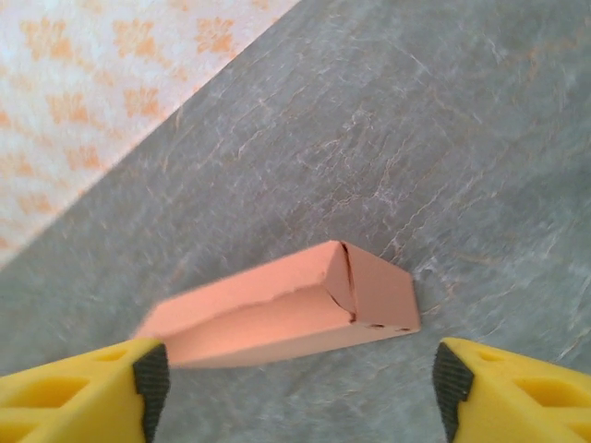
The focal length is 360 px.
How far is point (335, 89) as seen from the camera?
1.193 ft

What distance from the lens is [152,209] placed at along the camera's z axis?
47.1 centimetres

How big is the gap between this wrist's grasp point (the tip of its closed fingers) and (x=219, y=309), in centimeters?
11.0

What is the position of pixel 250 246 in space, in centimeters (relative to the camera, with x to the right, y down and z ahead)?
(-4.8, 2.8, 35.7)

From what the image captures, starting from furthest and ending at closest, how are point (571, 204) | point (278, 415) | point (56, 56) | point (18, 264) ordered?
point (18, 264), point (56, 56), point (278, 415), point (571, 204)

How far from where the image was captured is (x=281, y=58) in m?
0.427

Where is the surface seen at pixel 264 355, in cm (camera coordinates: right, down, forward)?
(-2.4, 9.5, 24.9)

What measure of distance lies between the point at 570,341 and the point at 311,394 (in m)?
0.174

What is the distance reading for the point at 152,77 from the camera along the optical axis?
48.0 centimetres

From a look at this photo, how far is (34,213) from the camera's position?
624 mm

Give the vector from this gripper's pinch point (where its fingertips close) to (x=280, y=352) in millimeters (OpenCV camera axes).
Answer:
(-13, 55, 150)

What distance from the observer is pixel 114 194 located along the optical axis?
53.9 cm

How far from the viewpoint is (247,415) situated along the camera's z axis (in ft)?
0.979

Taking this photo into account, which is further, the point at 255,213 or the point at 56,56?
the point at 56,56

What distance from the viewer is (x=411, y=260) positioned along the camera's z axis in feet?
0.873

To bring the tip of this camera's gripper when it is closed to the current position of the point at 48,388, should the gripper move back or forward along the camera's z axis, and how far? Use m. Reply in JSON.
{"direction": "back", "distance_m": 0.023}

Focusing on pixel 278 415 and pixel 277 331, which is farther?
pixel 278 415

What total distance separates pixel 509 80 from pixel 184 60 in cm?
38.5

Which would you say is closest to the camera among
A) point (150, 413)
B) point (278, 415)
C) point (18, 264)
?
point (150, 413)

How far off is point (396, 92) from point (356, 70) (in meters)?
0.057

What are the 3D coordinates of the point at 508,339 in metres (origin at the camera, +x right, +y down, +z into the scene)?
(0.128, 0.074, 0.218)

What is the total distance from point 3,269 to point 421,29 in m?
0.812

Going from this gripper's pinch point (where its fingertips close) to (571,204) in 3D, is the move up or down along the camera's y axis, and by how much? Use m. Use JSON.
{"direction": "up", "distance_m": 0.044}

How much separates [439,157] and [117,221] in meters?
0.436

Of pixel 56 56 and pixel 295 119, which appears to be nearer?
pixel 295 119

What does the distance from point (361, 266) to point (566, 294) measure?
127mm

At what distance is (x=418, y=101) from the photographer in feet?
1.004
